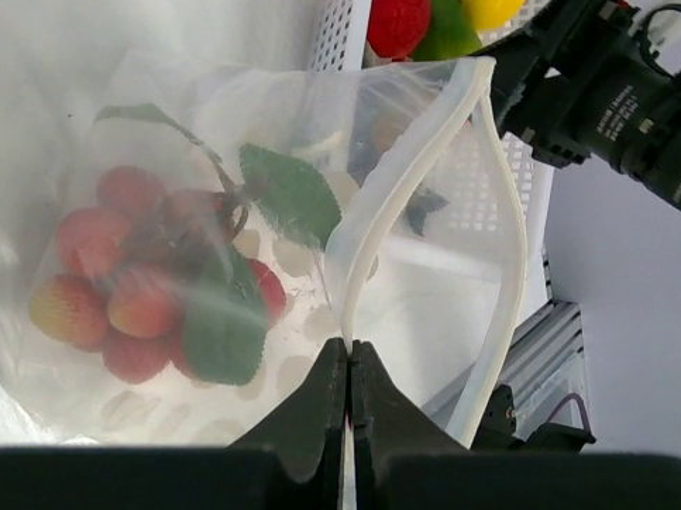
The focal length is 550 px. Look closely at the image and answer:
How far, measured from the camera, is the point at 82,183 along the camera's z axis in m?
0.333

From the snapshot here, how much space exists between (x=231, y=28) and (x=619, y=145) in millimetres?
273

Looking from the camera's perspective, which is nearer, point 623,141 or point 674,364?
point 623,141

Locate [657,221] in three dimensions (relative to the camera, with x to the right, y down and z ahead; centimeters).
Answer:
(39.9, -4.2, 67.5)

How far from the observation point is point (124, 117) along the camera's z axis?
0.347m

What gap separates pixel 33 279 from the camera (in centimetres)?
32.4

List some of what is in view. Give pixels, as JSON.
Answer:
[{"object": "thin pale ridged zipper", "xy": [409, 172]}]

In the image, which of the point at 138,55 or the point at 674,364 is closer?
the point at 138,55

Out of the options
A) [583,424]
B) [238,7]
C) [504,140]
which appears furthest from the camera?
[583,424]

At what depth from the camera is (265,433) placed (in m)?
0.082

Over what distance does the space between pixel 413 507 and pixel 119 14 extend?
15.24 inches

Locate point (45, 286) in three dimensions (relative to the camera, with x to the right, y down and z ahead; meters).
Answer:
(-0.164, 0.018, 0.310)

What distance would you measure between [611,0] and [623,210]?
46.0 cm

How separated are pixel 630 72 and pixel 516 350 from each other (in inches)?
18.50

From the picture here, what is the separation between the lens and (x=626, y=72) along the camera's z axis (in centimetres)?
30.0

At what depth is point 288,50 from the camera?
43.6 centimetres

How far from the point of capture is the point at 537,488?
0.100 ft

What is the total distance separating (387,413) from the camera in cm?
9.1
